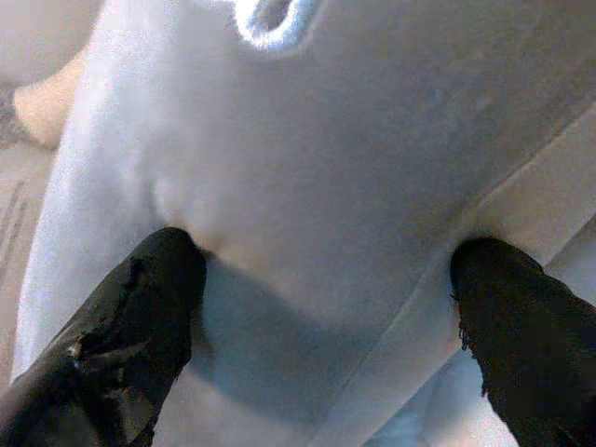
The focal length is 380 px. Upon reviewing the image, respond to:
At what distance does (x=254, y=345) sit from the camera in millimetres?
100

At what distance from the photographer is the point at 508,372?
73 millimetres

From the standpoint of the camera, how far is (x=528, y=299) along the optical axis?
0.235 feet

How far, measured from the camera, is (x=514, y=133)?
7.6 cm

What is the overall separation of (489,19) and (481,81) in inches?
0.40

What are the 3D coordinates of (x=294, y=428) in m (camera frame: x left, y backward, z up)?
(0.001, -0.107, -0.059)

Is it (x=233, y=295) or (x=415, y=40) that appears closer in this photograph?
(x=415, y=40)

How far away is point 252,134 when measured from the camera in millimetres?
79

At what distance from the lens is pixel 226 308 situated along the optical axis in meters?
0.097

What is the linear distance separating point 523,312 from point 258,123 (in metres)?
0.064

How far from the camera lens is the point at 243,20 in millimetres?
66

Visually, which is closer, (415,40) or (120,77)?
(415,40)

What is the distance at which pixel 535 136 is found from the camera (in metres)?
0.077

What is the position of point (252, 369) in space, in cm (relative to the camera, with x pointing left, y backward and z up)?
(1.2, -10.2, -4.0)

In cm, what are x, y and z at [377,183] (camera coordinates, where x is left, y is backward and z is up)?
(-1.7, -8.0, 0.8)

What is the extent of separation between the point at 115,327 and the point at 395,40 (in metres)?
0.068

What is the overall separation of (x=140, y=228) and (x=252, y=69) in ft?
0.165

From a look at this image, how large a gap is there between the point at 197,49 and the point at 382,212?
5.2cm

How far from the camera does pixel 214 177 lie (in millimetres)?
86

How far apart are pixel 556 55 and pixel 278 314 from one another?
0.079 m

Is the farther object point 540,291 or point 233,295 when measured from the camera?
point 233,295
